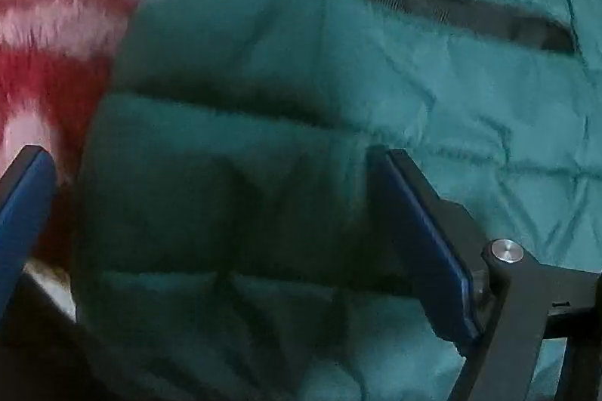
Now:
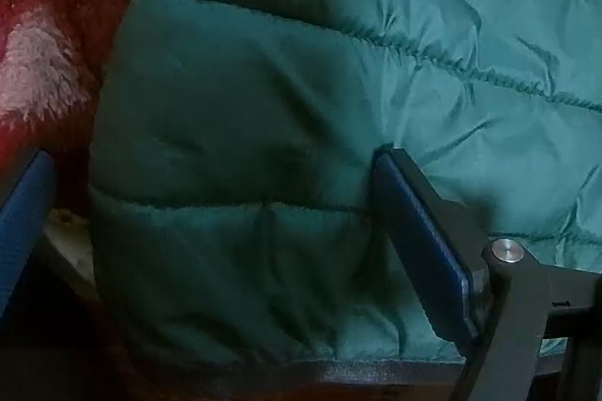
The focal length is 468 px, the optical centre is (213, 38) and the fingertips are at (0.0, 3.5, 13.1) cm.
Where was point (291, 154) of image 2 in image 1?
[242, 230]
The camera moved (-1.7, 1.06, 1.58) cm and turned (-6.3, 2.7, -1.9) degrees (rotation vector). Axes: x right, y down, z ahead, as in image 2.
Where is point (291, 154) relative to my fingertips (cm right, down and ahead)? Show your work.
Match in image 1: (242, 230)
Lens distortion: small
With the camera's turn undone = (242, 230) rotated by (6.3, -2.7, 1.9) degrees = (214, 172)
Disparity in x = 214 − 291 = -77 px
Pixels from centre = 214 − 213 = 1 px
Depth = (focal length × move right − pixels from centre × move ahead) ÷ disparity = (468 × (-1.7) − 1 × 1.58) ÷ (-77) = (-795.6 − 1.58) ÷ (-77) = -797.18 ÷ (-77) = 10.4 cm
Right of the camera = (x − centre x) × depth ÷ focal length = (291 − 213) × 10.4 ÷ 468 = 1.7 cm
Down from the camera = (y − centre y) × depth ÷ focal length = (154 − 38) × 10.4 ÷ 468 = 2.6 cm
Offset = (right, down, depth) − fingertips = (1.7, 2.6, 10.4) − (0.0, 3.5, 13.1) = (1.7, -0.9, -2.7) cm
If I closed now, would that point be between the fingertips? maybe
